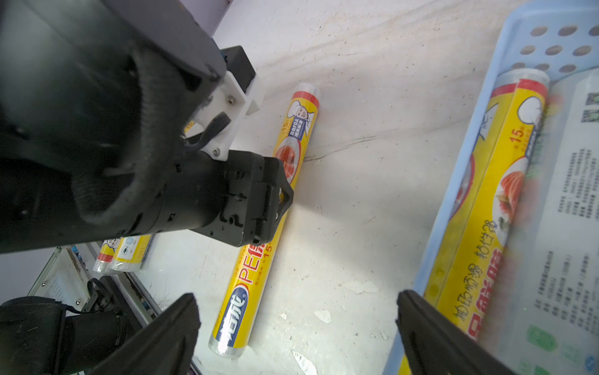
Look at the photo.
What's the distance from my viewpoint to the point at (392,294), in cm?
The point at (392,294) sits about 19.9 centimetres away.
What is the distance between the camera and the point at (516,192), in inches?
I'd say 6.3 inches.
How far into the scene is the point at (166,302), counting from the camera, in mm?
Around 304 millimetres.
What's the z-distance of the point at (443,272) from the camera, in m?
Roughly 0.159 metres.
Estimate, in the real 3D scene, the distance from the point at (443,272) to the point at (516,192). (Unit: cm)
Somewhere around 8.0 centimetres.
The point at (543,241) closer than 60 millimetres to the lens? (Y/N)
N
